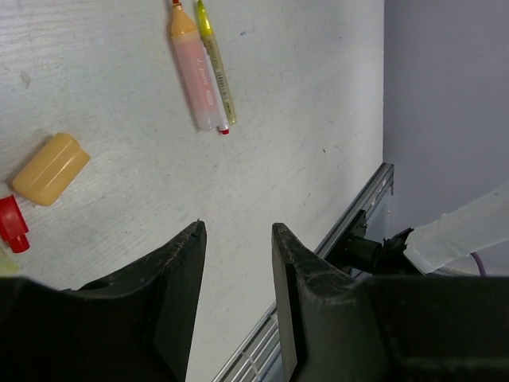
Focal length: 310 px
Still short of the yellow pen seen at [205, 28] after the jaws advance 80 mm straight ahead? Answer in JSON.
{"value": true}
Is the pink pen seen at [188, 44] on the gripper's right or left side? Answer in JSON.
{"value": "left"}
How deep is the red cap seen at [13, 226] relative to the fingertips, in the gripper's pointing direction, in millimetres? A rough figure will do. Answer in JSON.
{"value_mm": 12}
